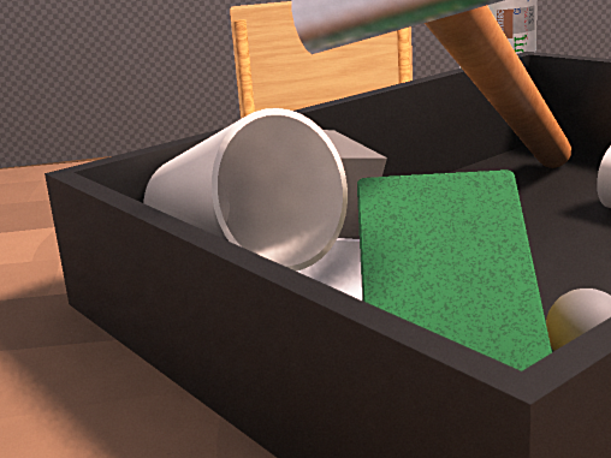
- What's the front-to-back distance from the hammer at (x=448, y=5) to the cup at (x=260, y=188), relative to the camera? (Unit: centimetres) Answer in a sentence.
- Seen from the camera, the cup at (x=260, y=188) lies further off than the hammer at (x=448, y=5) by about 13.9 cm.
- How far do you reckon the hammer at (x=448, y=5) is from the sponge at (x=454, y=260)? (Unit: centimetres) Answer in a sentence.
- Taking depth into account, the hammer at (x=448, y=5) and the sponge at (x=454, y=260) are 10.1 cm apart.
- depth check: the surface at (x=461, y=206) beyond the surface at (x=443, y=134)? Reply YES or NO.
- NO
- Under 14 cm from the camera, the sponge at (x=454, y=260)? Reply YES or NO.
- NO
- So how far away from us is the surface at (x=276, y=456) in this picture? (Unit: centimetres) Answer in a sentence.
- In camera coordinates, the surface at (x=276, y=456) has a depth of 31.2 cm.
